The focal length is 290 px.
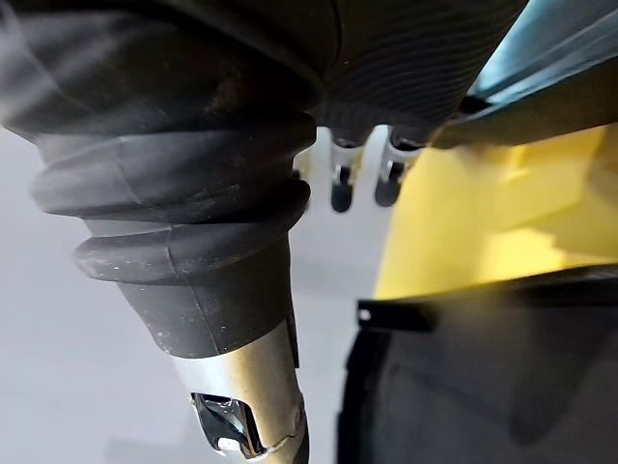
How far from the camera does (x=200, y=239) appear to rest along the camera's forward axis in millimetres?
62

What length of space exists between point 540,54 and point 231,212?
16.6 cm

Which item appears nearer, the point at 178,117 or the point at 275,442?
the point at 178,117

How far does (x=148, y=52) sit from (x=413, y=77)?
0.059 m

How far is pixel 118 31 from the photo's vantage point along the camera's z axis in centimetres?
3.8

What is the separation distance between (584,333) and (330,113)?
4.71 inches

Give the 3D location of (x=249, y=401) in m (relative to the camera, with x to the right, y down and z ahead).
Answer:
(-0.017, 0.051, 0.093)

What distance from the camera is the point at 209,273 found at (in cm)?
6.8

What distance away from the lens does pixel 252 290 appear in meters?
0.078

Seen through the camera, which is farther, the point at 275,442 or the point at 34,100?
the point at 275,442

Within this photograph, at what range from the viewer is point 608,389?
105 millimetres

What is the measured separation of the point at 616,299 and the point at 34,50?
0.159 meters

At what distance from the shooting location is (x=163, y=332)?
0.077 meters

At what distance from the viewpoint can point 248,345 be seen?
0.086 metres

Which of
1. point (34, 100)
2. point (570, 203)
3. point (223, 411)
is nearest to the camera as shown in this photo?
point (34, 100)

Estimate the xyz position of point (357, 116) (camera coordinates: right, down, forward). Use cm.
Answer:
(1.8, -4.0, 9.2)

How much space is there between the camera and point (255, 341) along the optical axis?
0.287 ft

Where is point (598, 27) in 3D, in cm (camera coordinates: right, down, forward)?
(11.9, -8.7, 11.1)

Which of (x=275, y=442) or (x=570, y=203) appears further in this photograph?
(x=570, y=203)

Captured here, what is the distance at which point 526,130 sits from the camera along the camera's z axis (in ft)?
0.573

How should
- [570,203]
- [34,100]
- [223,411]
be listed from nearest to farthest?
1. [34,100]
2. [223,411]
3. [570,203]

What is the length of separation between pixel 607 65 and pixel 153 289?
0.584 feet

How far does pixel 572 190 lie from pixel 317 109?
0.158 m
